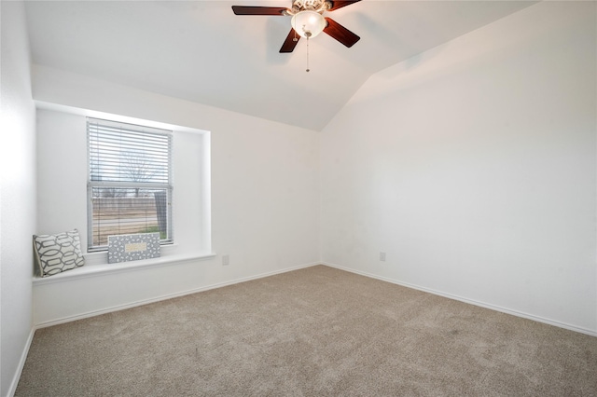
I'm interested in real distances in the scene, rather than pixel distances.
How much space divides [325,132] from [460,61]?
219cm

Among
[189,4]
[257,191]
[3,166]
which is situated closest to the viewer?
[3,166]

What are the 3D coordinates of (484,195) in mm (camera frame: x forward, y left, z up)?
(2869, -2019, 35)

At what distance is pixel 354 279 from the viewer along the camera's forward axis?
12.6 feet

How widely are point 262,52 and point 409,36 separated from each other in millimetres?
1683

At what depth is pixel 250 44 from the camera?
9.09 feet

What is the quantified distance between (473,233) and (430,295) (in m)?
0.89

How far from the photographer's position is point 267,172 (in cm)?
405

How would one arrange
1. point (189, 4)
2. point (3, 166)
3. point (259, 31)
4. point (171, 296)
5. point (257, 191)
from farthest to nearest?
point (257, 191), point (171, 296), point (259, 31), point (189, 4), point (3, 166)

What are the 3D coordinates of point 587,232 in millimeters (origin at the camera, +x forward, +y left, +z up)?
(2309, -2521, -297)

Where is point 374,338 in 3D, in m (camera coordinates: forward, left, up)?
(2.21, -0.64, -1.17)

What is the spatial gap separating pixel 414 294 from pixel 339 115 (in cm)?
293

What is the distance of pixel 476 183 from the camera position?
2934mm

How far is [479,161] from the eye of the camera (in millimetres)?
2904

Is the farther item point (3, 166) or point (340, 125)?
point (340, 125)

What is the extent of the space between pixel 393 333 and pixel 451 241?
56.9 inches

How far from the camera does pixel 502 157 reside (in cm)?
275

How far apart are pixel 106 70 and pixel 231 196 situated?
1898 mm

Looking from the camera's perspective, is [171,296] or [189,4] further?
[171,296]

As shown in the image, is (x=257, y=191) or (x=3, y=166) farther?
(x=257, y=191)

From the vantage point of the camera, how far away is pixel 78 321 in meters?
2.52

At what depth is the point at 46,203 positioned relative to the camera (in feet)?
8.80

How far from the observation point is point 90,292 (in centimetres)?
263
